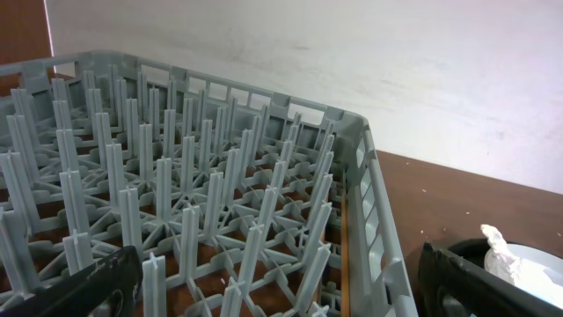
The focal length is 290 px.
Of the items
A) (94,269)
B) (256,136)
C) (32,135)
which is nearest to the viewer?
(94,269)

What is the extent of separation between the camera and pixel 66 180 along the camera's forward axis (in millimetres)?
232

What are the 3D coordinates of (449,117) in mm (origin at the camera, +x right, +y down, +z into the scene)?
(344, -86, 586)

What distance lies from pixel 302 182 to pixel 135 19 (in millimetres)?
472

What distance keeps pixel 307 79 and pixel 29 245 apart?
49.2 centimetres

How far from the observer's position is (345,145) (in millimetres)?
504

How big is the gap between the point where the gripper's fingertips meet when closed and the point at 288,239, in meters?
0.231

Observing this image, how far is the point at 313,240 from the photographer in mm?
279

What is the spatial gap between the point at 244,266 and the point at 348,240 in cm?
14.1

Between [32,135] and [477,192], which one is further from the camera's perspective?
[477,192]

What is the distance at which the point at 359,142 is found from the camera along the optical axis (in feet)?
1.450

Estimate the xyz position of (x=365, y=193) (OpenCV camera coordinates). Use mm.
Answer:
(94, 39, 325)

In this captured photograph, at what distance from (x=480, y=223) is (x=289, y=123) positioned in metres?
0.358

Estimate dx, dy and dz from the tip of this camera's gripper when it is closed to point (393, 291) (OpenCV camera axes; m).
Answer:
(0.078, 0.058, 0.101)

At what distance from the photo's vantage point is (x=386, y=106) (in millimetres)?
589

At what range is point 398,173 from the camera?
55.8cm

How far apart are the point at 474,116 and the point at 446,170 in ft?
0.402

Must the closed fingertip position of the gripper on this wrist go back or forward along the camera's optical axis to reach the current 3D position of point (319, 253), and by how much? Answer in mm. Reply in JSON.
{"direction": "forward", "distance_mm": 117}

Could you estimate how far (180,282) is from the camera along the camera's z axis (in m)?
0.254

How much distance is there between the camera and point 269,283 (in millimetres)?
275

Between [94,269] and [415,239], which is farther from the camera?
[415,239]

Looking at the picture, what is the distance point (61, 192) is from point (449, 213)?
54.5 centimetres

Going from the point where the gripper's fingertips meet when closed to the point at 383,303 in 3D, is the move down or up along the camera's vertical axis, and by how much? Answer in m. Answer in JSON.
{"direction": "down", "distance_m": 0.069}

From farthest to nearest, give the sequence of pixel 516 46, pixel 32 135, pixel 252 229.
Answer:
pixel 516 46 > pixel 32 135 > pixel 252 229

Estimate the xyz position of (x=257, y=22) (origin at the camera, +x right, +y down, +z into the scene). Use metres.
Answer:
(-0.048, -0.261, 0.544)

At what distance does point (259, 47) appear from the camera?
1.850 feet

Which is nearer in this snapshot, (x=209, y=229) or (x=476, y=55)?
(x=209, y=229)
